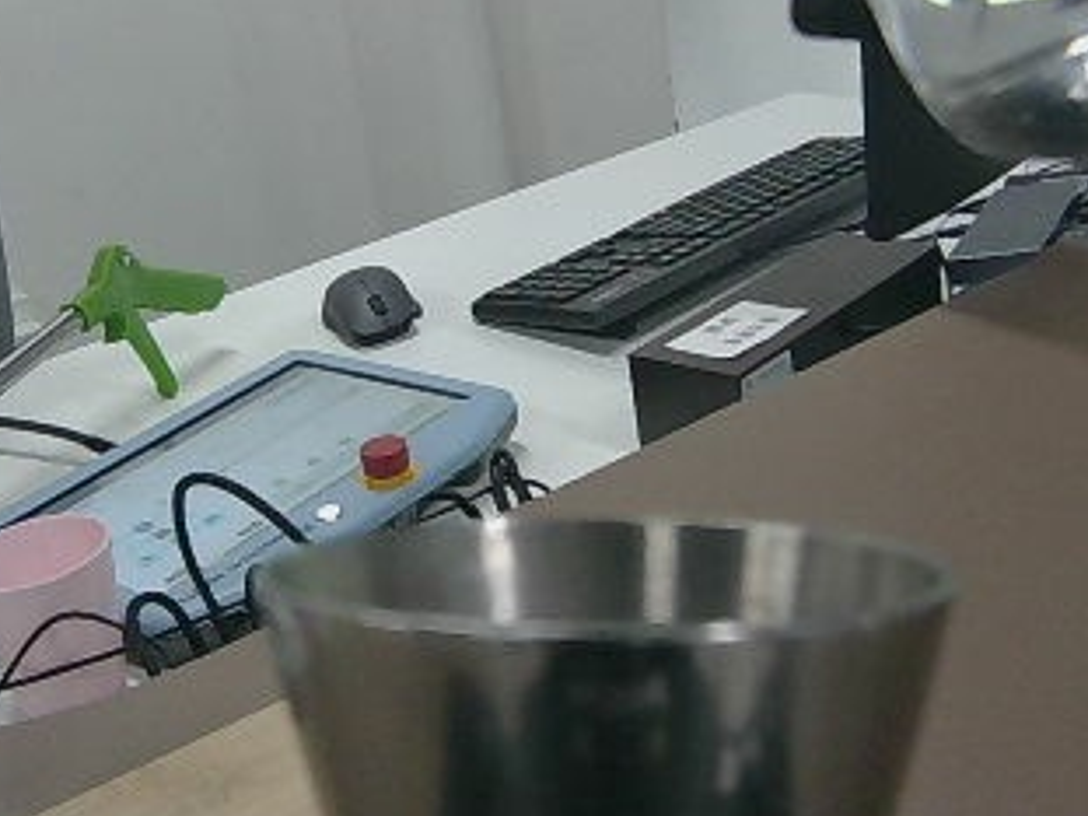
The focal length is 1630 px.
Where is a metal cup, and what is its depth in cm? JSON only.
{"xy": [606, 747], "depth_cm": 15.9}
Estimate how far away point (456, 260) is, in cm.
139.1
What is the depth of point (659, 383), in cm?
95.3
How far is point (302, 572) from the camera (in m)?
0.213
